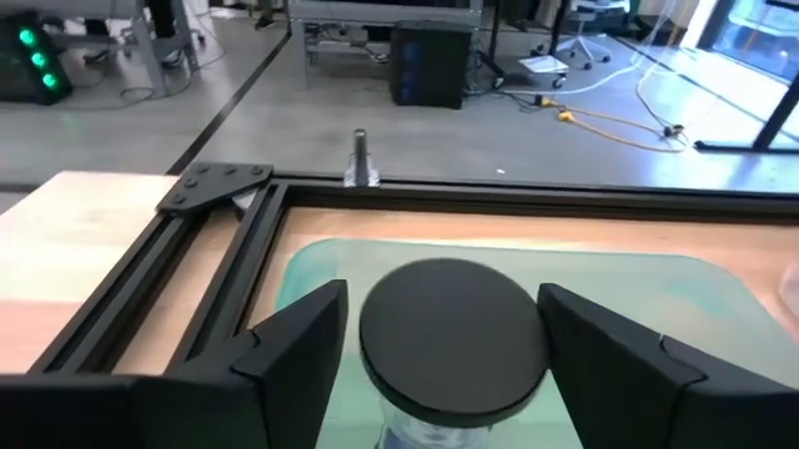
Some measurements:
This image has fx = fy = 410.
How far must the fingertips go to be at the black disc near [453, 336], in inches? Digits only.
0.6
